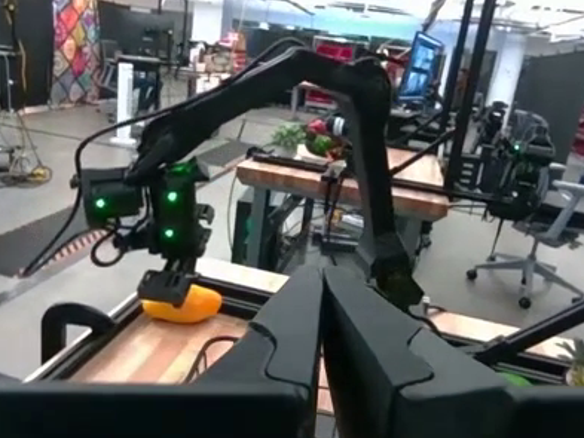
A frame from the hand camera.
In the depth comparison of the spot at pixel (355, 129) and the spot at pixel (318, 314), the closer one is the spot at pixel (318, 314).
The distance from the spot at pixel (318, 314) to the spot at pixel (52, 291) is 2.58 m.
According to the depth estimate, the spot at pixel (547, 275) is 3.01 m from the camera.
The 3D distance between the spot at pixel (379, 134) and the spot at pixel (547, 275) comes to 2.86 m.
